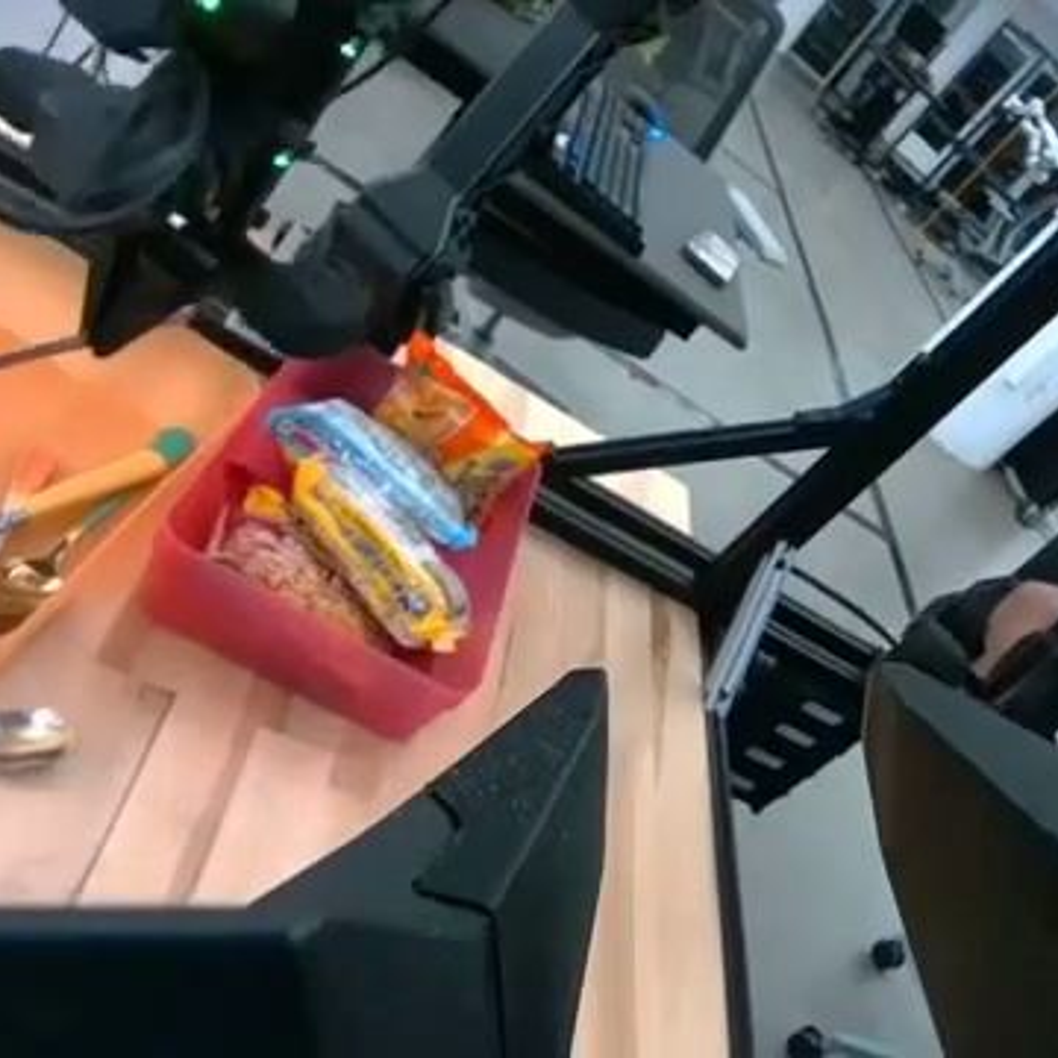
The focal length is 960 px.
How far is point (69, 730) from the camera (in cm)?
43.8
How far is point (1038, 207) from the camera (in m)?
5.282
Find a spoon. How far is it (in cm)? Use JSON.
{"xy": [10, 739], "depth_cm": 42.0}
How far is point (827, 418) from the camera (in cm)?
73.4
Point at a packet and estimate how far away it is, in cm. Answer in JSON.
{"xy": [401, 577], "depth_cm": 53.2}
